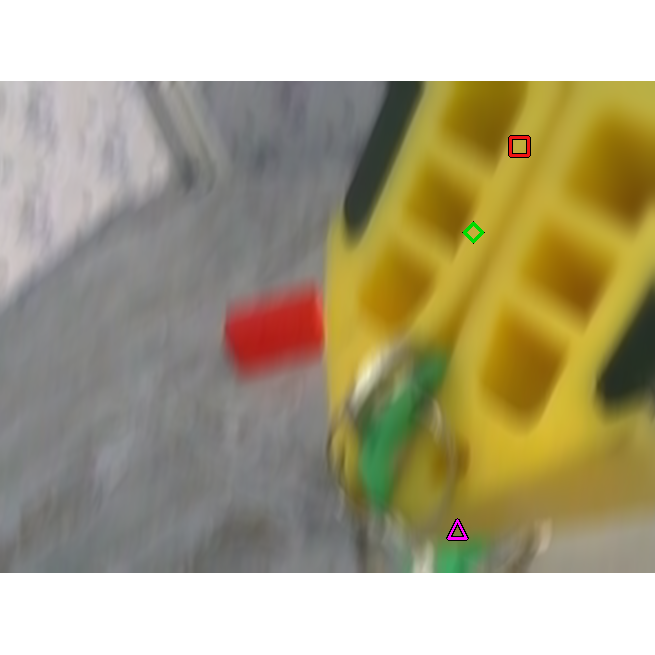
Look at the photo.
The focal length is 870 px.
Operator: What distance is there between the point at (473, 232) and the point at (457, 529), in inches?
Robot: 1.4
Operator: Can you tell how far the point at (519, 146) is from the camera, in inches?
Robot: 3.9
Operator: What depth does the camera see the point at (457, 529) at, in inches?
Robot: 4.2
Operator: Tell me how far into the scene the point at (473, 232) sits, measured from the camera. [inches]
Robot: 4.0
